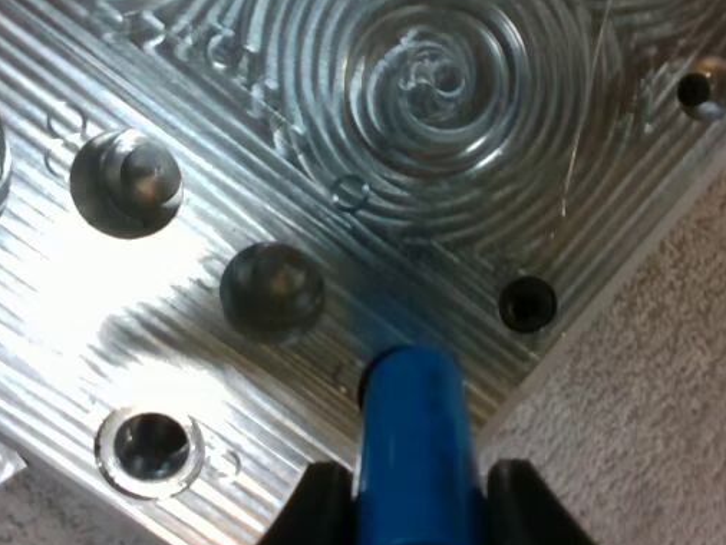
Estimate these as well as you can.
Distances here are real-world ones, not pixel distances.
spatial distance the spot at column 561, row 40 to the spot at column 330, row 204	4.7 cm.
the spot at column 597, row 3 distance from the spot at column 586, row 363	9.8 cm.
depth of the spot at column 586, row 363	21.4 cm.
estimated 3D distance, the spot at column 543, row 63 to the spot at column 207, row 148	5.8 cm.
measured depth of the spot at column 359, row 410	15.7 cm.
depth of the spot at column 330, row 204	14.9 cm.
the spot at column 543, row 63 distance from viewpoint	14.6 cm.
